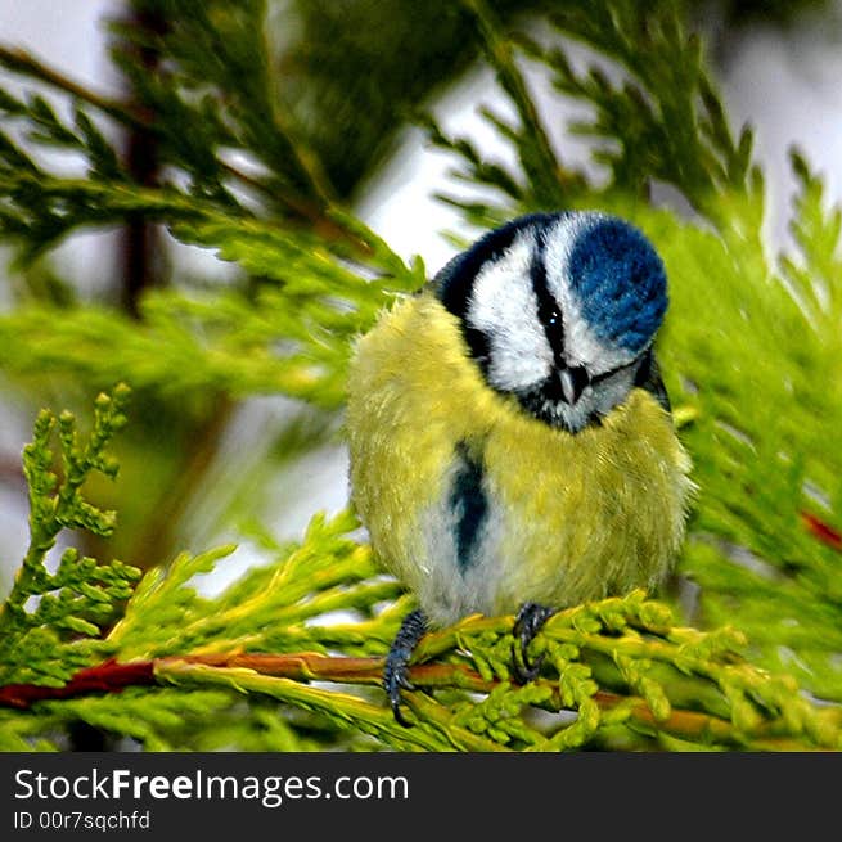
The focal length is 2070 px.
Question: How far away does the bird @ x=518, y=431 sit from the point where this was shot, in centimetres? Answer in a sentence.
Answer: Seen from the camera, the bird @ x=518, y=431 lies at a depth of 29.7 centimetres.

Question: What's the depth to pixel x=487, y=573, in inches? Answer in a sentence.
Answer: The distance between the lens and pixel x=487, y=573 is 11.8 inches.

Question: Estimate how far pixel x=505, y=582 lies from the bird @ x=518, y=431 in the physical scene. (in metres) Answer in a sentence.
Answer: Pixel x=505, y=582 lies at a distance from the bird @ x=518, y=431 of about 0.023 metres.

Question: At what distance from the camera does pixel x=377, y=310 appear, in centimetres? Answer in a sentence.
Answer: Pixel x=377, y=310 lies at roughly 31.1 centimetres from the camera.

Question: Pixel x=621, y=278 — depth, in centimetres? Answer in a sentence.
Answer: From the viewpoint of this photo, pixel x=621, y=278 is 28.1 centimetres away.

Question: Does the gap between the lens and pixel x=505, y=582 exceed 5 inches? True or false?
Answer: true

